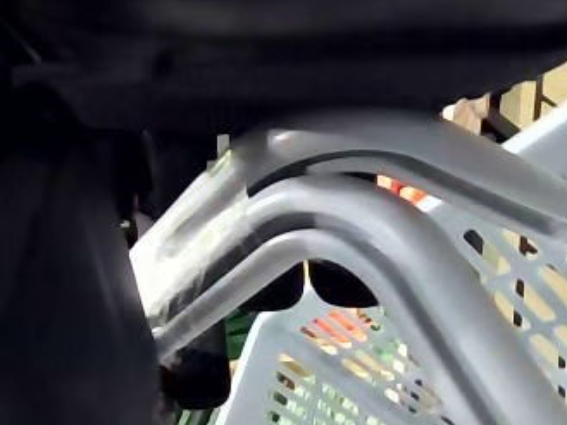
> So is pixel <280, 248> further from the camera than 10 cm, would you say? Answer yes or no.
No.
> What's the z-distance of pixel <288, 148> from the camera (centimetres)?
Relative to the camera, pixel <288, 148> sits at a depth of 7.0 cm.
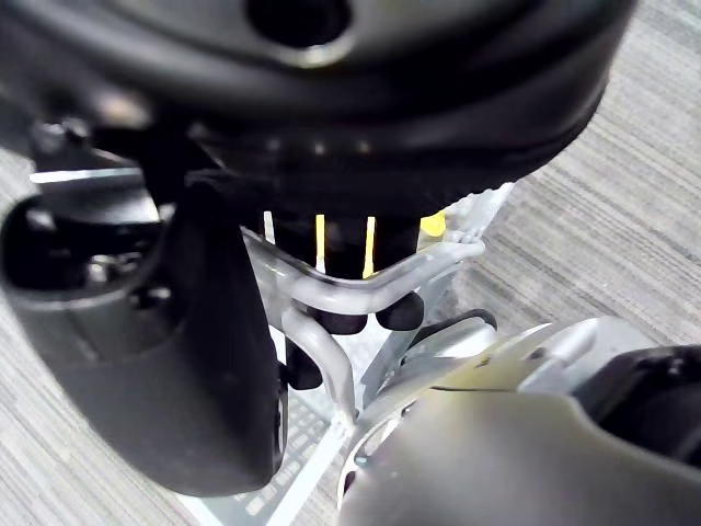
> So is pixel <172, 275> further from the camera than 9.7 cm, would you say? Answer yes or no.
No.
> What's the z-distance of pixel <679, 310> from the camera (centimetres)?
Relative to the camera, pixel <679, 310> sits at a depth of 51.7 cm.
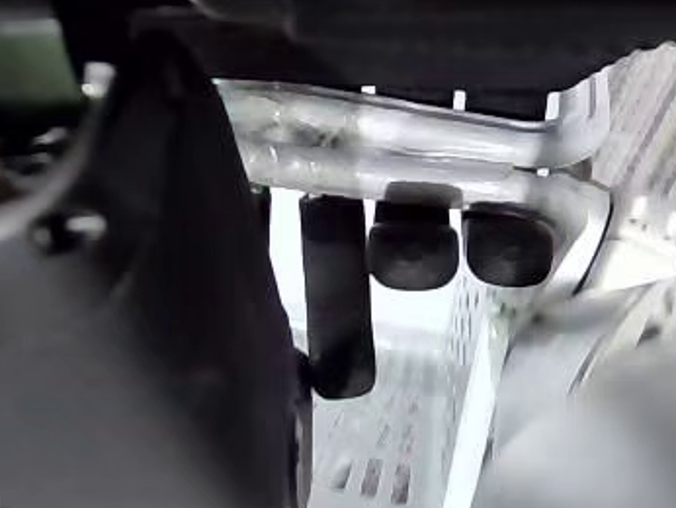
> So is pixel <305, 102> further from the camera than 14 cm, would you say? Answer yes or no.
No.
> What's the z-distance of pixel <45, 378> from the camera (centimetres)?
Relative to the camera, pixel <45, 378> sits at a depth of 5.4 cm.
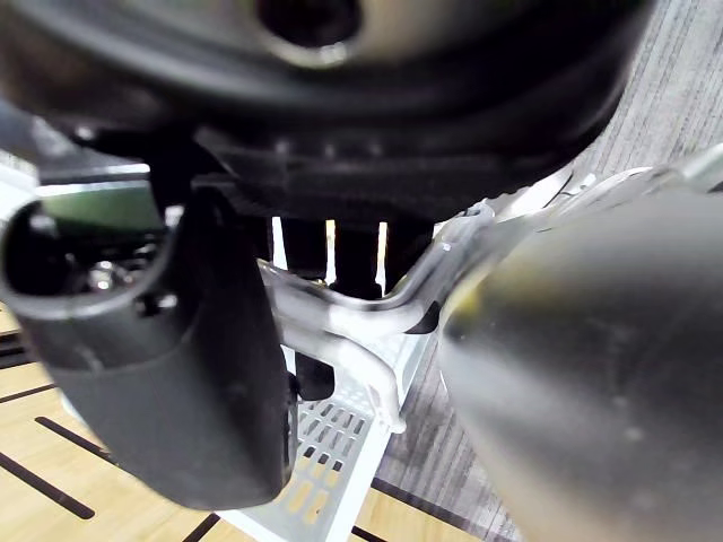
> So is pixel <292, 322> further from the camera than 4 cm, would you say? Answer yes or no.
Yes.
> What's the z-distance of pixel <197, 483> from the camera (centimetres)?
Relative to the camera, pixel <197, 483> sits at a depth of 6.2 cm.
